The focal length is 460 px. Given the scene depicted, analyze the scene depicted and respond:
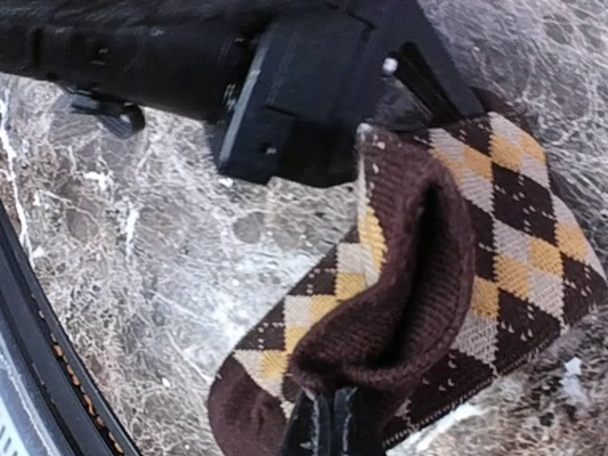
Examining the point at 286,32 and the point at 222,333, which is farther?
the point at 222,333

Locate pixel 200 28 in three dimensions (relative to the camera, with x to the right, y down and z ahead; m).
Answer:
(-0.031, -0.059, 0.125)

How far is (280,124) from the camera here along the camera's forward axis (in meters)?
0.130

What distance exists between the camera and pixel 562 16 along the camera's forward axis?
18.8 centimetres

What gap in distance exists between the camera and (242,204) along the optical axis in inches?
9.18

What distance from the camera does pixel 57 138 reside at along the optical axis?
12.76 inches

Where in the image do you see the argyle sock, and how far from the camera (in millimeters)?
[506,246], 127 millimeters

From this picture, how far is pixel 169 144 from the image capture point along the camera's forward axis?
26.7 centimetres

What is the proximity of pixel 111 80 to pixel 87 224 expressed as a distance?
0.620 ft

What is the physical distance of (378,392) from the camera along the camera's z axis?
8.8 cm

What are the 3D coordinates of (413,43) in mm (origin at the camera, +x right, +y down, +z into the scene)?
(36, -62, 142)

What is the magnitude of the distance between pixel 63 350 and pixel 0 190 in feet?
0.606

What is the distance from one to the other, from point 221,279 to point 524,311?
0.508ft

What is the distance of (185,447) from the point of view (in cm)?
21.2

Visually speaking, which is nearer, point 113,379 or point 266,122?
point 266,122

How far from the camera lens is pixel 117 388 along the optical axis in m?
0.242

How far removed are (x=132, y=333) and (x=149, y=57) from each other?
0.581 ft

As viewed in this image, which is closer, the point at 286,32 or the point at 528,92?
the point at 286,32
